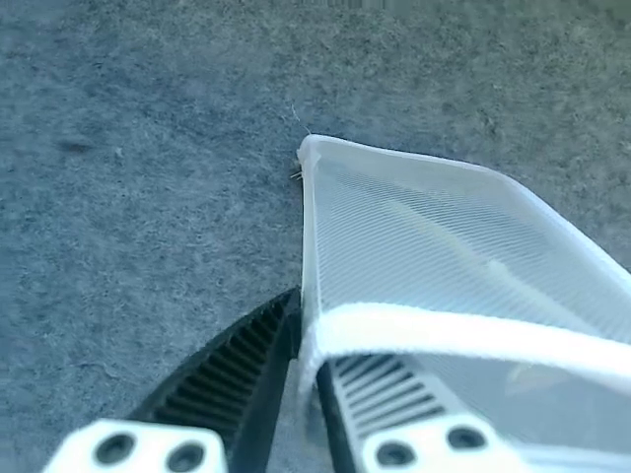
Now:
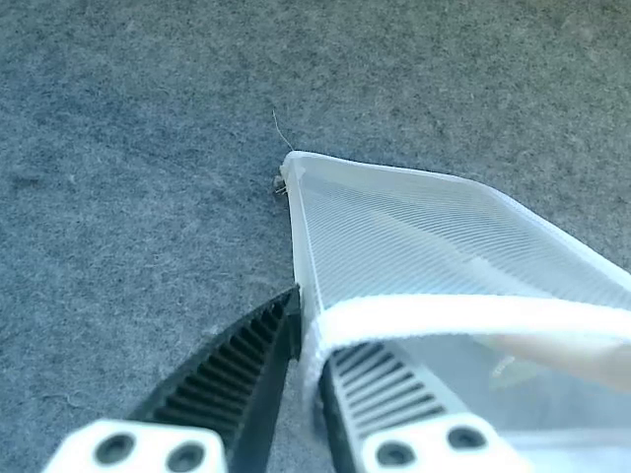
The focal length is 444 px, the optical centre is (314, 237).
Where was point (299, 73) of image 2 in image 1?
[351, 60]
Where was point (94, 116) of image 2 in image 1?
[143, 91]
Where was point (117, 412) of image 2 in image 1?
[153, 385]
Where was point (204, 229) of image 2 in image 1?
[248, 212]
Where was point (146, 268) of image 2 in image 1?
[188, 247]
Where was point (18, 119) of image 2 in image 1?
[68, 89]
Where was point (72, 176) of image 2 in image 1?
[119, 150]
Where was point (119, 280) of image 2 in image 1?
[161, 257]
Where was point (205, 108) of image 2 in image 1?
[254, 90]
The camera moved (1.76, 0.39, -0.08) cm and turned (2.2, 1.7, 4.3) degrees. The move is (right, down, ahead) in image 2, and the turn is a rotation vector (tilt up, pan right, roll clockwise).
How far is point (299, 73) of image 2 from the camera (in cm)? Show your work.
Same point in image 1: (351, 60)
Lens distortion: small
Corrected for the turn = (351, 60) rotated by (-2.2, -1.7, -4.3) degrees = (325, 78)
Parallax in x = 325 − 299 = 26 px
Pixels from centre = 325 − 314 = 11 px
Depth = (focal length × move right − pixels from centre × move ahead) / parallax = (444 × 1.76 − 11 × (-0.08)) / 26 = (781.44 − (-0.88)) / 26 = 782.32 / 26 = 30.1 cm
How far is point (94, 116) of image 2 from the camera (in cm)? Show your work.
Same point in image 1: (143, 91)
Lens distortion: small
Corrected for the turn = (143, 91) rotated by (-2.2, -1.7, -4.3) degrees = (120, 122)
Parallax in x = 120 − 94 = 26 px
Pixels from centre = 120 − 314 = -194 px
Depth = (focal length × move right − pixels from centre × move ahead) / parallax = (444 × 1.76 − (-194) × (-0.08)) / 26 = (781.44 − 15.52) / 26 = 765.92 / 26 = 29.5 cm
